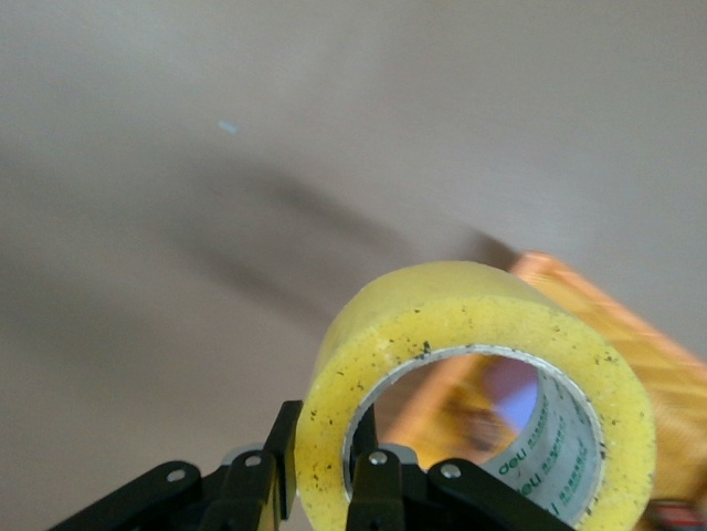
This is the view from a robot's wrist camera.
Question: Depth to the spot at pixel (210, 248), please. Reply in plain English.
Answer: 15.9 in or so.

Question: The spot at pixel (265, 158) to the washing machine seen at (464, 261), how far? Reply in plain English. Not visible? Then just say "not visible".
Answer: not visible

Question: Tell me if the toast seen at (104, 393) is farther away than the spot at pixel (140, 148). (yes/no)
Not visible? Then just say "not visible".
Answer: not visible

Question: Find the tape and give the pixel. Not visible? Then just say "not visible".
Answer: (465, 344)

